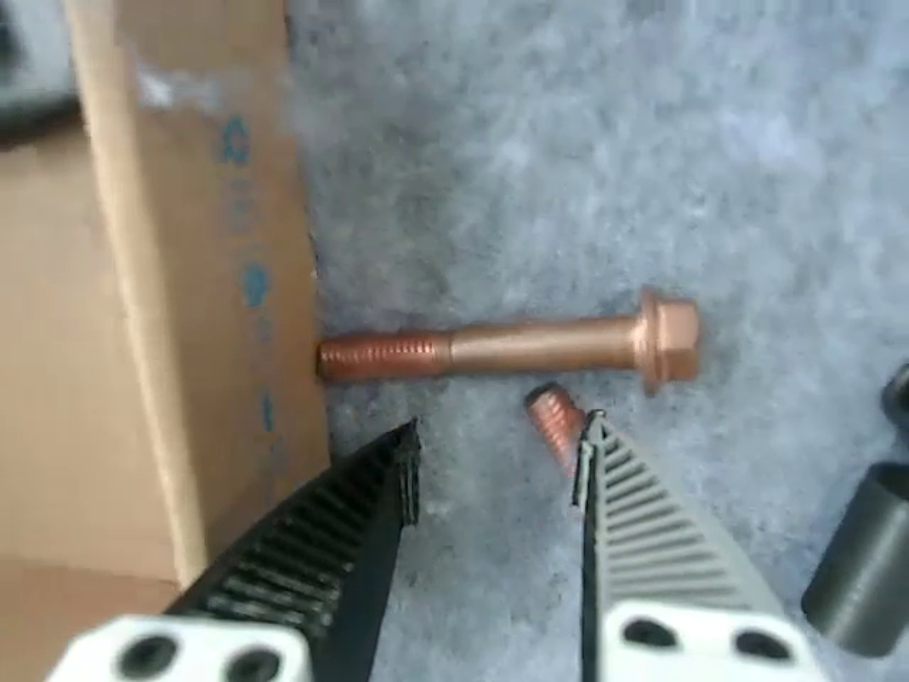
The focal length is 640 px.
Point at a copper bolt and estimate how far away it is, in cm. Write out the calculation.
Pixel: (510, 347)
Endpoints: (377, 333), (699, 340)
Size in the image = √((699 - 377)² + (340 - 333)²) = 322 px
Actual size ≈ 6.2 cm
Depth = focal length · actual size / size in the image = 640 · 6.2 / 322 = 12.3 cm
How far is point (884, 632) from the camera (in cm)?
12.1
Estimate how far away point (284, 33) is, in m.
0.115
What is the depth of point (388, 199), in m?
0.125
